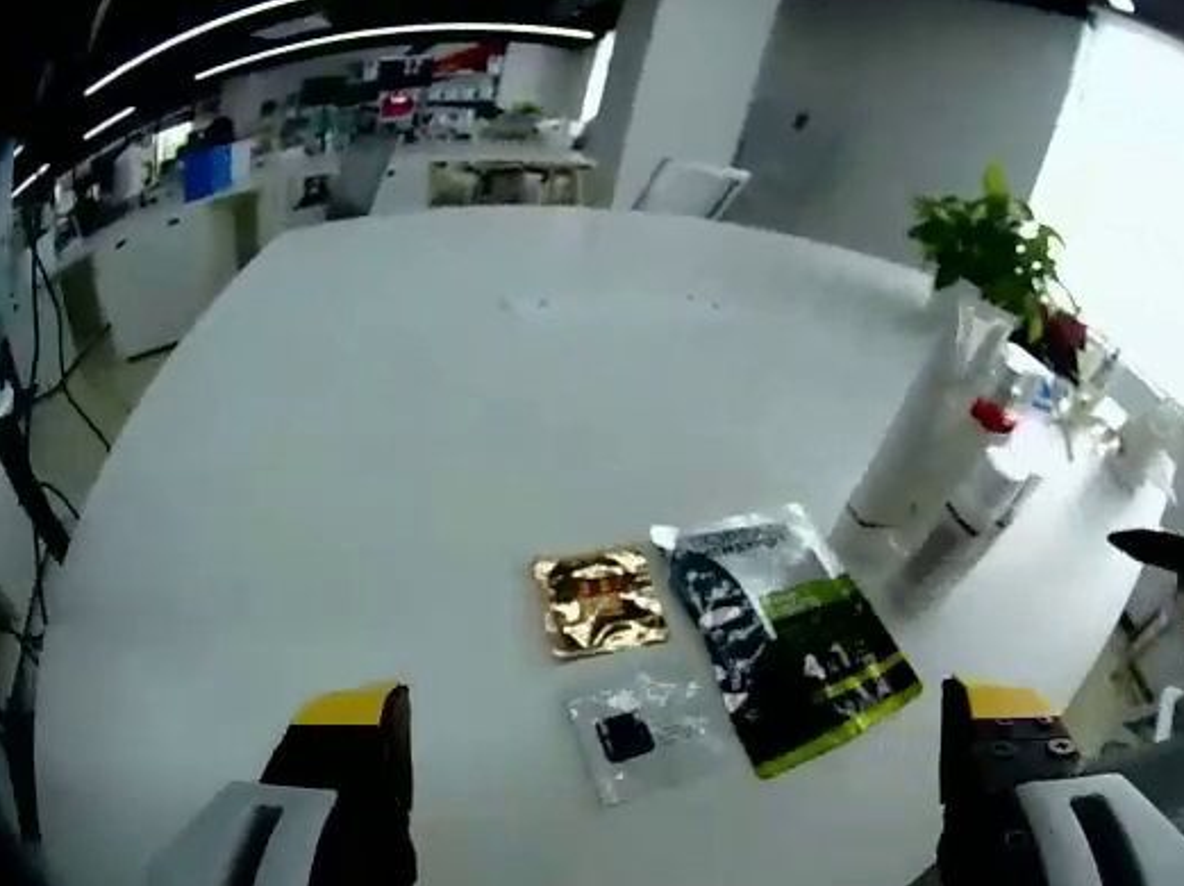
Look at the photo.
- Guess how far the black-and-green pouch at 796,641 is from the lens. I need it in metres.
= 0.250
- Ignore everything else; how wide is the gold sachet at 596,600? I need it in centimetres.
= 6.2
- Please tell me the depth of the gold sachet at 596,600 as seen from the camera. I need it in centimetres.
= 24.9
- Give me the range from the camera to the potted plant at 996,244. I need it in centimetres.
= 68.3
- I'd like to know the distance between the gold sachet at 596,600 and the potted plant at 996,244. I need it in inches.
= 38.0
